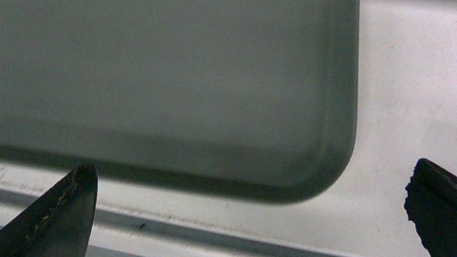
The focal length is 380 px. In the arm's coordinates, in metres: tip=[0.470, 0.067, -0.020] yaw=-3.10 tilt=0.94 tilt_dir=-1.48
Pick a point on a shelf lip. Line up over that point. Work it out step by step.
Shelf lip: pixel (187, 246)
Where the gripper would land: (246, 204)
Gap right in the picture ≈ -0.025 m
Gap up in the picture ≈ -0.016 m
Picture right, in the arm's axes = (cos(yaw), sin(yaw)) = (cos(-3.10), sin(-3.10)) = (-0.999, -0.042)
Picture up, in the arm's axes = (-sin(yaw), cos(yaw)) = (0.042, -0.999)
Move = gap right × picture right + gap up × picture up = -0.025 × (-0.999, -0.042) + (-0.016) × (0.042, -0.999) = (0.024, 0.017) m
Target = tip + move = (0.470, 0.067) + (0.024, 0.017) = (0.494, 0.084) m
Length of the move = √(0.024² + 0.017²) = 0.029 m
Lined up before moving (within 0.02 m)? 0.029 ≥ 0.02, so no
